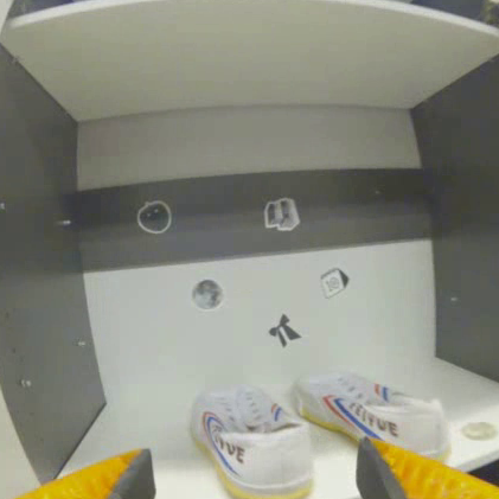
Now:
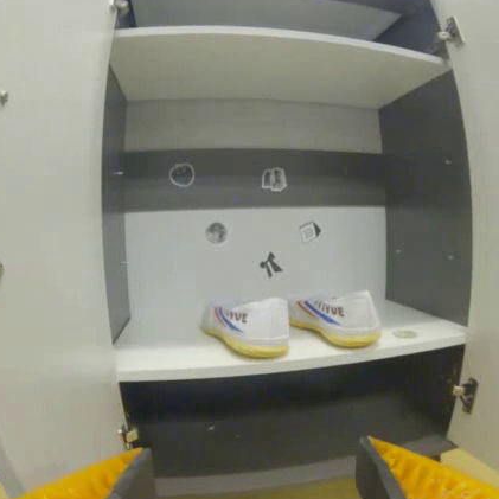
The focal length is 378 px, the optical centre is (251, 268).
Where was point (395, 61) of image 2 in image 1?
[432, 31]
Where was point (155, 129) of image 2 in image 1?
[116, 158]
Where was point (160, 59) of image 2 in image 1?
[100, 52]
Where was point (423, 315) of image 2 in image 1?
[494, 388]
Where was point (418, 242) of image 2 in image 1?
[483, 289]
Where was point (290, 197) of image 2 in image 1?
[305, 237]
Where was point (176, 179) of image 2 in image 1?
[146, 224]
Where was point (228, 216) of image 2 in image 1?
[222, 269]
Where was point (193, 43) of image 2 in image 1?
[139, 25]
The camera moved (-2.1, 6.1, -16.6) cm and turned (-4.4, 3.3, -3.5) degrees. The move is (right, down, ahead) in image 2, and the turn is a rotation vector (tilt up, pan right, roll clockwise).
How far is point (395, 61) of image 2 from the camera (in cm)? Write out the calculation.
Match in image 1: (432, 31)
Lens distortion: too large to triangulate
Depth by eye ≈ 42.8 cm
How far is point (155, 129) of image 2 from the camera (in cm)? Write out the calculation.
Match in image 1: (116, 158)
Lens distortion: too large to triangulate
Depth by eye ≈ 56.8 cm
